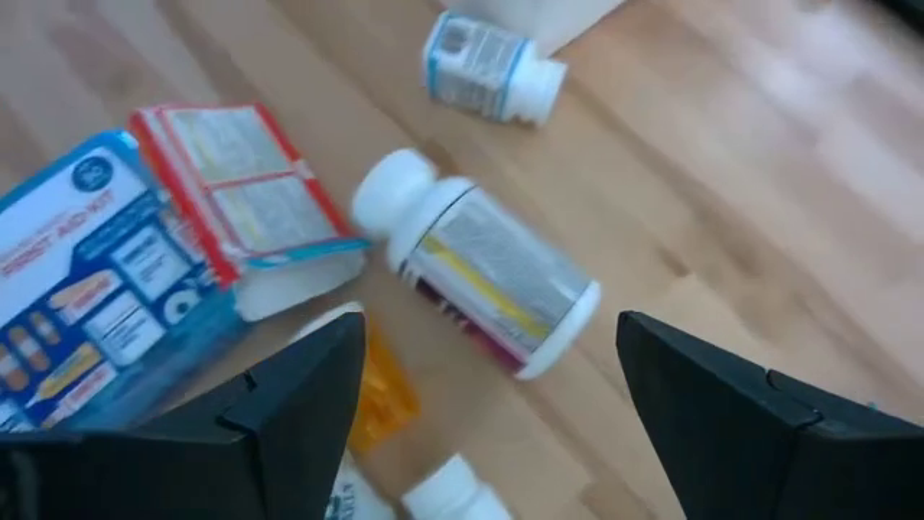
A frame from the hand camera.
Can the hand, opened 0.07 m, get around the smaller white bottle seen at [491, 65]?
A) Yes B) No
A

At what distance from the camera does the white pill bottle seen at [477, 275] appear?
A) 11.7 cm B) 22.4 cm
B

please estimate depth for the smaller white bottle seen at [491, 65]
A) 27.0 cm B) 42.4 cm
A

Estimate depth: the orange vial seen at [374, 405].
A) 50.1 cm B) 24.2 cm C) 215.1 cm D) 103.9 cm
B

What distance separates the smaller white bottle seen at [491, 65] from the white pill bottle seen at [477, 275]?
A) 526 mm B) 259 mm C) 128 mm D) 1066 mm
C

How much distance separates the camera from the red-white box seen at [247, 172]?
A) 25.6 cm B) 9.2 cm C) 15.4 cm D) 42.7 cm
A

